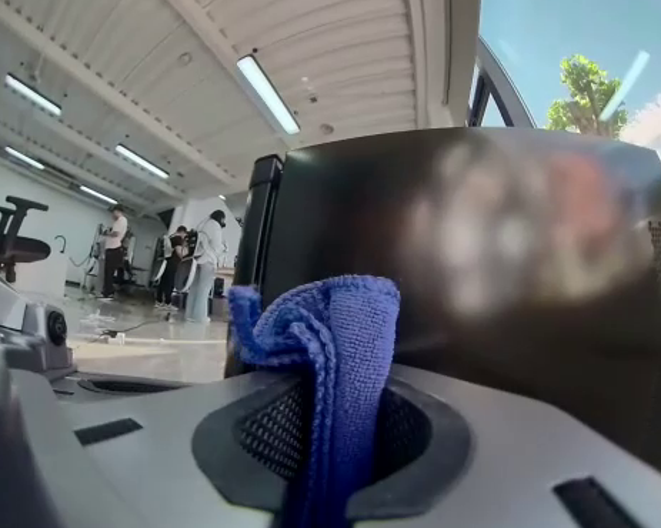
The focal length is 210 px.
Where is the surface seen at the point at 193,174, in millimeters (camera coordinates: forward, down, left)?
(4139, -1963, 3099)

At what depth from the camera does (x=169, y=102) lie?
2248 millimetres

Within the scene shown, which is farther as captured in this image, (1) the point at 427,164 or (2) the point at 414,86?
(2) the point at 414,86

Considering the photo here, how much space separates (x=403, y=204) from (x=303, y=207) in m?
0.06

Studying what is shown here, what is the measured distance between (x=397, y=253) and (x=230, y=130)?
3955 mm

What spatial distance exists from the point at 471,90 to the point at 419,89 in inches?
40.36

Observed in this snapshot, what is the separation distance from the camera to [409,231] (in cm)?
11.4

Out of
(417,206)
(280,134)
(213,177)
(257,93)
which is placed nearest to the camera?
(417,206)

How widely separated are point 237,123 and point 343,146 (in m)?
3.72

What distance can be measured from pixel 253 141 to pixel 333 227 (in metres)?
3.98

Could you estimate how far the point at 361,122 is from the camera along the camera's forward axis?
2.78 metres

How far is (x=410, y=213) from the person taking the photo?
0.12m

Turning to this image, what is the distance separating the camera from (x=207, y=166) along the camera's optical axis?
375.6 centimetres

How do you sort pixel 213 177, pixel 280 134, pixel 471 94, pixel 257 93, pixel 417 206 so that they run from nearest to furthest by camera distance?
pixel 417 206 → pixel 471 94 → pixel 257 93 → pixel 280 134 → pixel 213 177

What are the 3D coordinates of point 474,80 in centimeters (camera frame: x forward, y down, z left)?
(108.9, -136.1, -107.7)

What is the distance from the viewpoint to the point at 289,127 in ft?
8.30

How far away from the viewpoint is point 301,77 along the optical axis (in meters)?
2.09

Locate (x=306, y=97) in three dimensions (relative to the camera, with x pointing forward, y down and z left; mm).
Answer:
(2394, -2210, 339)

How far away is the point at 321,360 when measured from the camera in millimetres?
72

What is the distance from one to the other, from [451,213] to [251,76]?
2.71 m

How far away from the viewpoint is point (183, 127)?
2809 millimetres

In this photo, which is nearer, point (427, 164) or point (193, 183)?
point (427, 164)

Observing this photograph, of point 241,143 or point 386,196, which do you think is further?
point 241,143
